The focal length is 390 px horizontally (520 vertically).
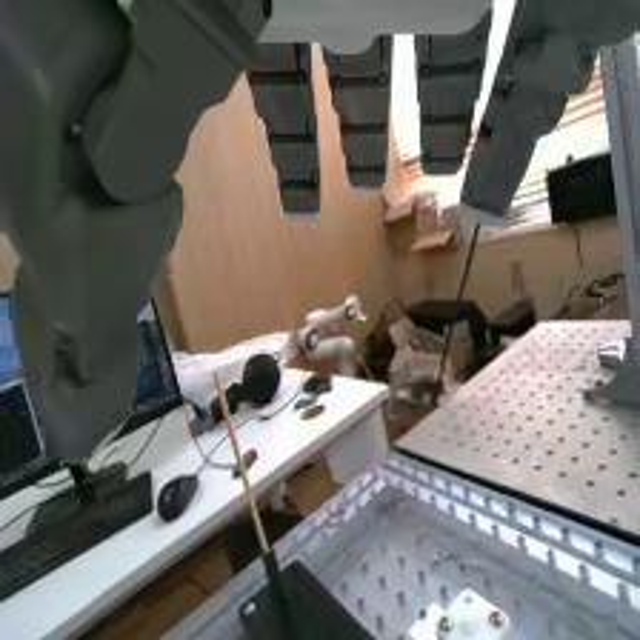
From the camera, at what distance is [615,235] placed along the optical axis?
7.052ft

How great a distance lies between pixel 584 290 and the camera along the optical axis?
89.74 inches

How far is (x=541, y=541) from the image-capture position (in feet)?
1.090

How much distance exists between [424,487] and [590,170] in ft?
7.588

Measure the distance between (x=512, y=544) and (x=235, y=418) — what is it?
835 mm

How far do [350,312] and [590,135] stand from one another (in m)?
1.753

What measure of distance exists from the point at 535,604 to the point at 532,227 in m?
2.625

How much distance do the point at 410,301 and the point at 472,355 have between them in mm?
1150

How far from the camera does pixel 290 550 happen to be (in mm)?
436

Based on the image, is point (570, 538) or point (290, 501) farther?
point (290, 501)

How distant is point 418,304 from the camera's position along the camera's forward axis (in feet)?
9.531

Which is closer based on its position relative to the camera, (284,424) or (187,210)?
(284,424)

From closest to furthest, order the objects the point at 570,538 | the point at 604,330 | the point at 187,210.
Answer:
the point at 570,538 < the point at 604,330 < the point at 187,210

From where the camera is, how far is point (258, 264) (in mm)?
2821

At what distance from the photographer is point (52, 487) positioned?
41.13 inches

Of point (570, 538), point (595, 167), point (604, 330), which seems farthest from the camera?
point (595, 167)

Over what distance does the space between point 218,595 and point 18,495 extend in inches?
39.90

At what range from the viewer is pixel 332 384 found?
104.8 cm

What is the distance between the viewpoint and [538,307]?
8.498 feet

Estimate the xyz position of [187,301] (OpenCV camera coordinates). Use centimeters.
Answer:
(-88.7, -8.6, 253.6)

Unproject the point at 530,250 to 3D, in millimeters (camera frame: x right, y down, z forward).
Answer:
(1362, -344, 2576)

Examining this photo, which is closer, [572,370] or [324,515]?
[324,515]

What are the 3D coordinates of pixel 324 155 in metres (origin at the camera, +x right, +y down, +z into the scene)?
(0.002, -1.026, 3.264)
